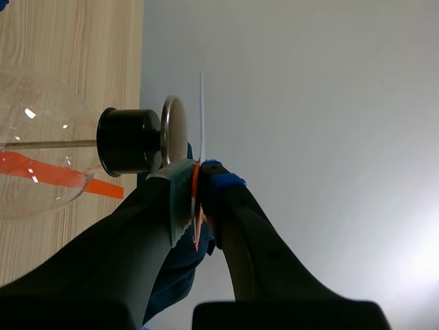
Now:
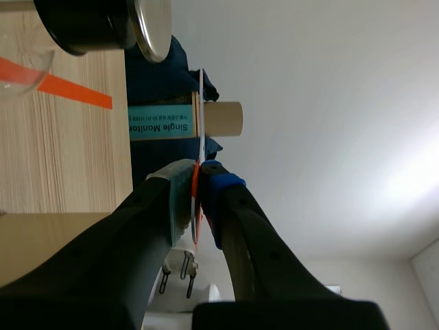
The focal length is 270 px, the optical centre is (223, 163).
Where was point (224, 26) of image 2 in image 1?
[225, 122]
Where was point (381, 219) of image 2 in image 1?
[396, 311]
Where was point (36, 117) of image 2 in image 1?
[60, 210]
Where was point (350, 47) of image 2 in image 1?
[338, 138]
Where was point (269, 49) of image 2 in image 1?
[266, 140]
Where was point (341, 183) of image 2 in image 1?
[347, 269]
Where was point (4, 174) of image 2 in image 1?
[25, 264]
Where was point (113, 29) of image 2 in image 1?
[147, 162]
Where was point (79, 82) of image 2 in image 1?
[98, 177]
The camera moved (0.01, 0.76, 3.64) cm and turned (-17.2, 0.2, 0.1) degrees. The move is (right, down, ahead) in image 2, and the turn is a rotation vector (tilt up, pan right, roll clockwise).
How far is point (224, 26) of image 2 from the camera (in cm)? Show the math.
In image 1: (225, 122)
Lens distortion: small
With the camera's turn undone = (225, 122) rotated by (17.2, -0.2, -0.1) degrees = (224, 32)
Disparity in y = 32 - 26 = 6 px, too small to triangulate
Depth ~ 89.7 cm
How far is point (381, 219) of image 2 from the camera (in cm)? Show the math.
In image 1: (396, 311)
Lens distortion: small
With the camera's turn undone = (396, 311) rotated by (17.2, -0.2, -0.1) degrees = (377, 218)
Disparity in x = 377 - 381 = -4 px, too small to triangulate
Depth ~ 175.3 cm
